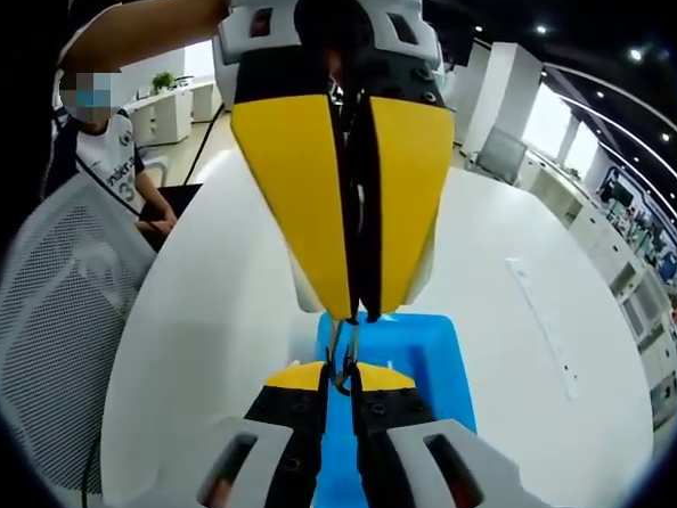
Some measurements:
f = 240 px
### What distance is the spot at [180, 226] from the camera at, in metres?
~0.309 metres

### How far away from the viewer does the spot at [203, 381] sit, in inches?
~6.7 inches

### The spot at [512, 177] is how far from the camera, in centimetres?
~186.3 centimetres

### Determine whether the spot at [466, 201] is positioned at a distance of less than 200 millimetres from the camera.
no

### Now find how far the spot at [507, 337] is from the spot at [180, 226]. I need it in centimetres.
~49.6 centimetres

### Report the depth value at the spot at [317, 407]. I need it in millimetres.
~69 millimetres

